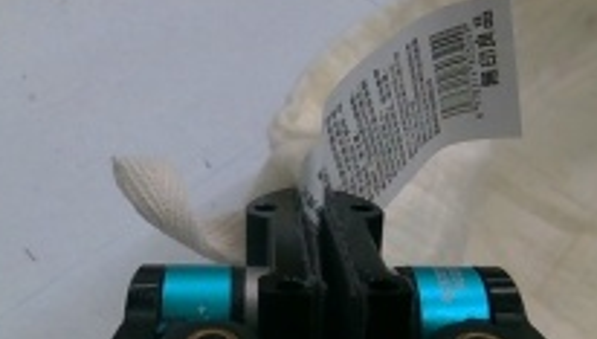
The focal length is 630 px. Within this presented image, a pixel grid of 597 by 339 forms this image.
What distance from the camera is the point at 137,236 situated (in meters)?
0.19

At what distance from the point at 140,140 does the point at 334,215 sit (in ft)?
0.45

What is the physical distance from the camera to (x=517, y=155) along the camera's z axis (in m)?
0.24

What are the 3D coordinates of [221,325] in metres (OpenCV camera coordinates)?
(-0.009, 0.018, 0.071)

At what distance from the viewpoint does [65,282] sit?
0.572ft

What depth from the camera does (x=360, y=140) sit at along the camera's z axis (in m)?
0.14

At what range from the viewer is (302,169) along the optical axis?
121mm

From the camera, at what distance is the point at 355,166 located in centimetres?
13.8

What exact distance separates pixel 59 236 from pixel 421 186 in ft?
0.40

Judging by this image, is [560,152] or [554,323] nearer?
[554,323]

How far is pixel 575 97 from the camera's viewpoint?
0.26 m

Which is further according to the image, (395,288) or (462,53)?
(462,53)

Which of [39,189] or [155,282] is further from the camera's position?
[39,189]

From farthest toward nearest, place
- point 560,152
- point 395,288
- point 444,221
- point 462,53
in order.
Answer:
point 560,152
point 444,221
point 462,53
point 395,288

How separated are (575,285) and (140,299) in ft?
0.53

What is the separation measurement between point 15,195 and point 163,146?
0.05 metres

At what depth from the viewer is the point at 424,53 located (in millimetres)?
148

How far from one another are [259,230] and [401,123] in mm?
63

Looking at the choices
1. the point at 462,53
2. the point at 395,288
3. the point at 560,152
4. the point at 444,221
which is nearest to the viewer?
the point at 395,288

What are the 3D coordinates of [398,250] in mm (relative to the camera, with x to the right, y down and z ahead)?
(31, 26, 201)

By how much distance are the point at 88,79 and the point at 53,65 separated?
0.02 meters

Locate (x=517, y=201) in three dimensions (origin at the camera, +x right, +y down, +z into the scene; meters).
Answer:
(0.076, 0.011, 0.225)

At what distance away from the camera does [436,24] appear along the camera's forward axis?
146 mm
